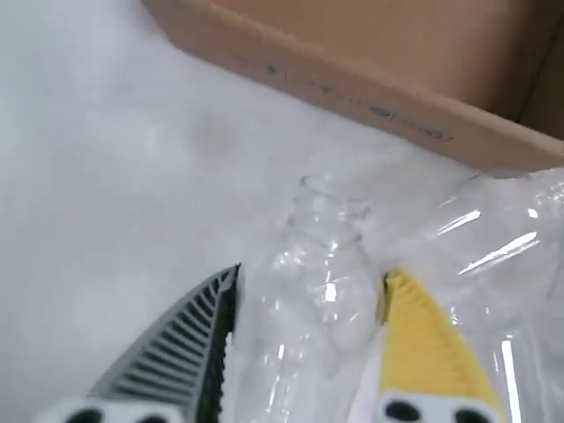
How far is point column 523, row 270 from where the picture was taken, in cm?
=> about 17.7 cm
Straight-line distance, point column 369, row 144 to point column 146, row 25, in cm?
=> about 11.6 cm
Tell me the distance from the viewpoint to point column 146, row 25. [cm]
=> about 18.5 cm
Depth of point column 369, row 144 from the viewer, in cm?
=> about 17.7 cm
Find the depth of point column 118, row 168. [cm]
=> about 18.7 cm
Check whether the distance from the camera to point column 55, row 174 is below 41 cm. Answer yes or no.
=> yes
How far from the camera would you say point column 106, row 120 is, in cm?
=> about 18.7 cm
